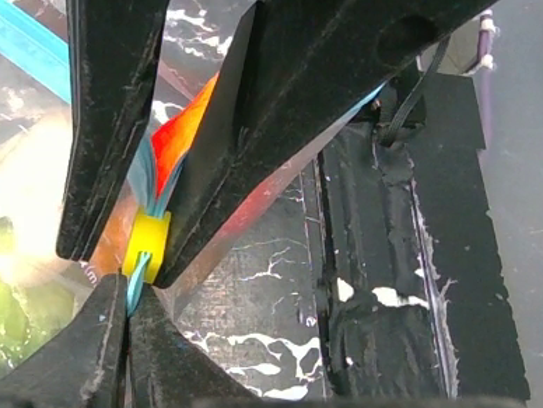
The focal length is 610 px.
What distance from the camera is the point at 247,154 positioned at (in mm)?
115

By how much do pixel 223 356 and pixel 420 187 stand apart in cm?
18.9

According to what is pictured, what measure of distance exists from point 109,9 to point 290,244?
32.6 cm

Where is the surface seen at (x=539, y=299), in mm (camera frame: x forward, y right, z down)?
(450, 175, 64)

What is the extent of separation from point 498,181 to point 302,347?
20.0cm

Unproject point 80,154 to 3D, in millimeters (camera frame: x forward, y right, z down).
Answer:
(110, -36, -9)

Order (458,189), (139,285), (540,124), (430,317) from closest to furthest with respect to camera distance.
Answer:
(139,285) → (430,317) → (458,189) → (540,124)

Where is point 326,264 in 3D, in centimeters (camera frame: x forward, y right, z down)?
(41.3, 3.4, 4.0)

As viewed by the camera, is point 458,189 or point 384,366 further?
point 458,189

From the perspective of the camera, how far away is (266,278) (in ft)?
1.30

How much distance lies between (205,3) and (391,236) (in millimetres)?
222

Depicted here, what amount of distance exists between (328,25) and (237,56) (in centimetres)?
4.5

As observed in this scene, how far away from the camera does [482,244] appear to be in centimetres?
45.2

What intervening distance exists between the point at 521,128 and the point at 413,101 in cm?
11.6

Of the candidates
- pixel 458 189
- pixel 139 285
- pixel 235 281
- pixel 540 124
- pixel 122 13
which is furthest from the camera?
pixel 540 124

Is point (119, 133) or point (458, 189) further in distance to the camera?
point (458, 189)

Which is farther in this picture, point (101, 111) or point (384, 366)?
point (384, 366)

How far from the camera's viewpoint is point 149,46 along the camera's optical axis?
0.319ft

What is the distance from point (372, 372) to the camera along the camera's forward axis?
0.39 metres

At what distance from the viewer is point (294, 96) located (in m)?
0.11

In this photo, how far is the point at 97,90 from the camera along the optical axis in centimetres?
10.1

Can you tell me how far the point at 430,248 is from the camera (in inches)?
17.20

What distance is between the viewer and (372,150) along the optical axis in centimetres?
45.9
